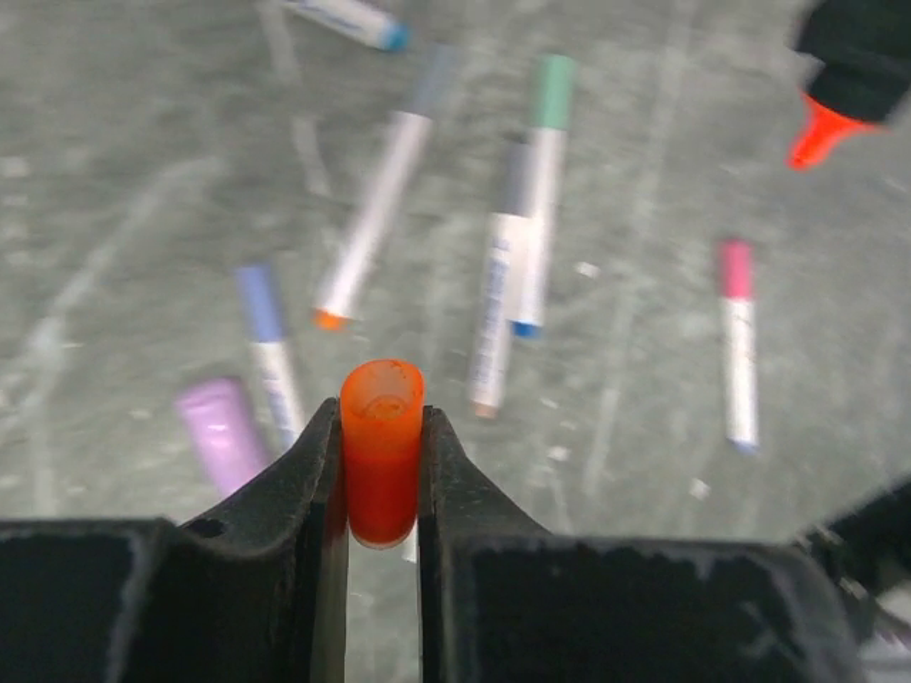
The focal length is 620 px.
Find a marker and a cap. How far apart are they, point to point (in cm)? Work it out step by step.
Marker: pixel (370, 226), depth ≈ 24.9 cm
Cap: pixel (382, 390), depth ≈ 12.5 cm
Difference across the image ≈ 5.8 cm
Depth difference = 24.9 - 12.5 = 12.4 cm
Straight-line distance = √(difference across the image² + depth difference²) = √(5.8² + 12.4²) = 13.7 cm
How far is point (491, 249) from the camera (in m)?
0.278
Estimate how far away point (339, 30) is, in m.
0.234
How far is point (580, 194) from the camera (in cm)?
28.8
